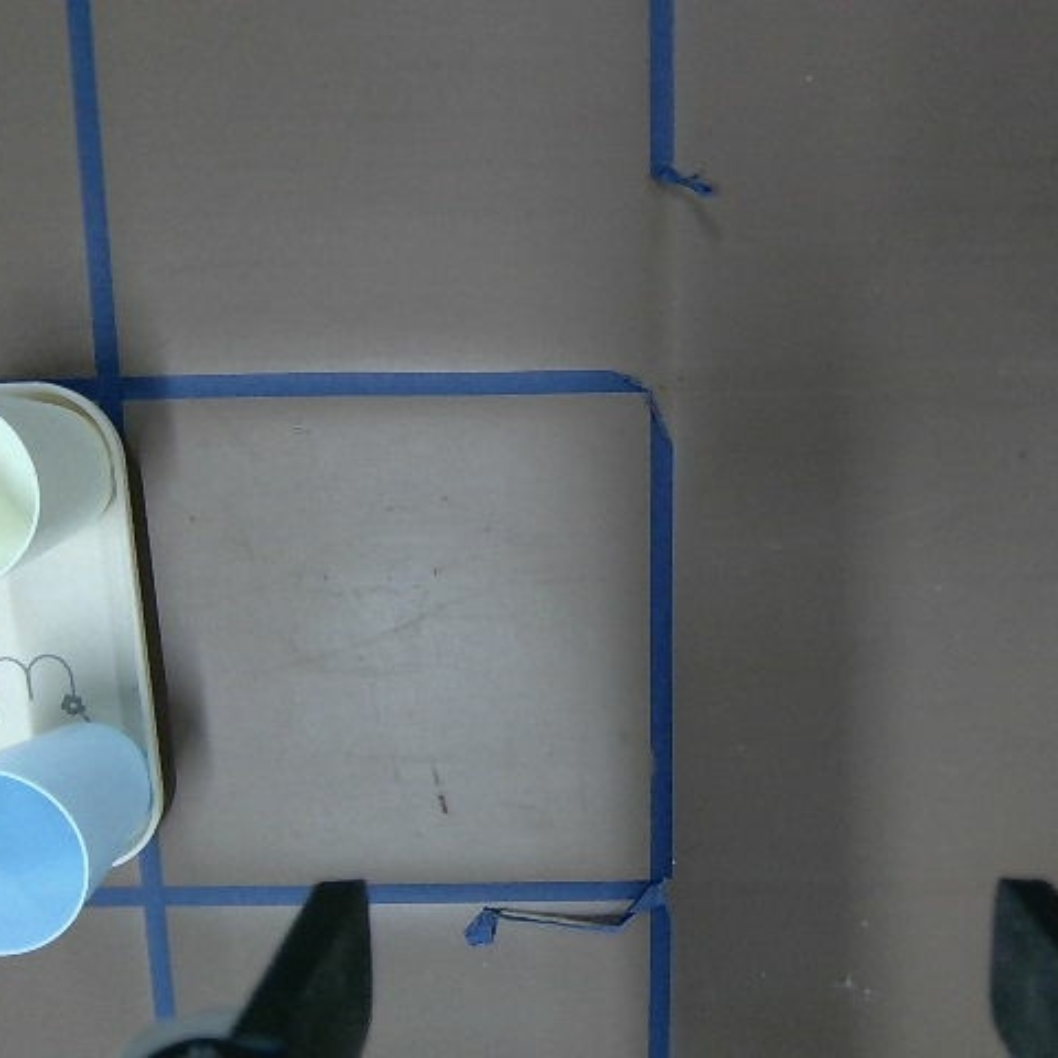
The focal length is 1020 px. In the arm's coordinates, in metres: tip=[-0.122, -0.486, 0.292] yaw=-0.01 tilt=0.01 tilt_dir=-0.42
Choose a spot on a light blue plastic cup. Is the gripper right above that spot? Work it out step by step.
Light blue plastic cup: at (16, 836)
Where the gripper would land: (635, 581)
Error right in the picture ~ -0.275 m
Error up in the picture ~ -0.105 m
Picture right, in the arm's axes = (cos(yaw), sin(yaw)) = (cos(-0.01), sin(-0.01)) = (1.000, -0.010)
Picture up, in the arm's axes = (-sin(yaw), cos(yaw)) = (0.010, 1.000)
Move = error right * picture right + error up * picture up = -0.275 * (1.000, -0.010) + (-0.105) * (0.010, 1.000) = (-0.276, -0.102) m
New position = tip + move = (-0.122, -0.486) + (-0.276, -0.102) = (-0.398, -0.588) m
Length of the move = sqrt((-0.276)**2 + (-0.102)**2) = 0.294 m
Lined up (within 0.02 m)? 0.294 >= 0.02, so no
